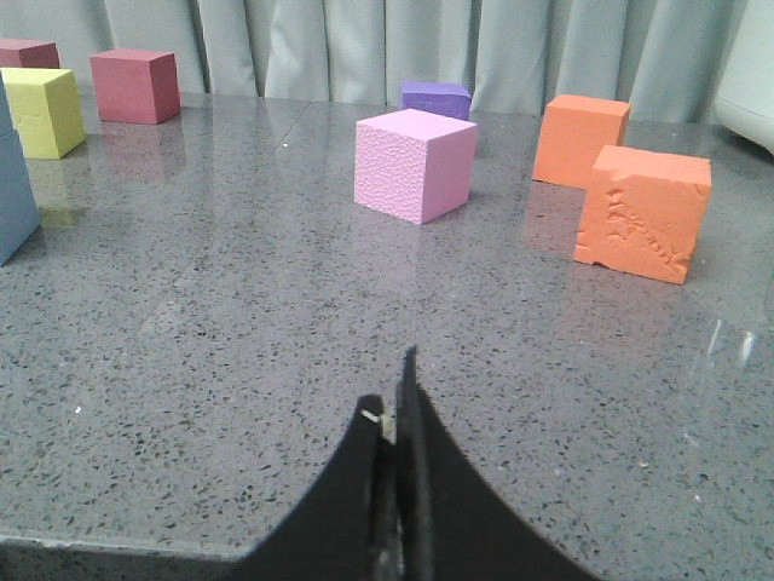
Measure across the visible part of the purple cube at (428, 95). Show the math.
Actual size ≈ 5.9 cm
Endpoints: (402, 90), (469, 104)
Apparent size = √((469 − 402)² + (104 − 90)²) = 68 px
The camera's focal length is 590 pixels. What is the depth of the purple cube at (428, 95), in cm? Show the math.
Depth = focal length × actual size / apparent size = 590 × 5.9 / 68 = 51.2 cm
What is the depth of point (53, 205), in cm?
40.2
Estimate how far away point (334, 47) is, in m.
0.713
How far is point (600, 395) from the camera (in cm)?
25.2
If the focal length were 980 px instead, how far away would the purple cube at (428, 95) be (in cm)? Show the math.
Depth = focal length × actual size / apparent size = 980 × 5.9 / 68 = 85.0 cm
